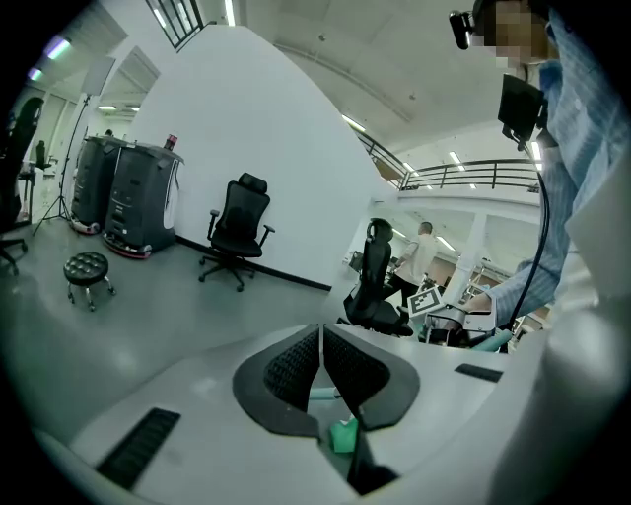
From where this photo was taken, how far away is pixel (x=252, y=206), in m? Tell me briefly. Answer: The camera sees pixel (x=252, y=206) at a depth of 1.658 metres.
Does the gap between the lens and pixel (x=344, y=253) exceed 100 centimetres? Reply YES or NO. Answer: YES.
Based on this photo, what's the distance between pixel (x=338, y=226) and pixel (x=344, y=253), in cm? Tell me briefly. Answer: In the real scene, pixel (x=338, y=226) and pixel (x=344, y=253) are separated by 45.9 centimetres, point to point.
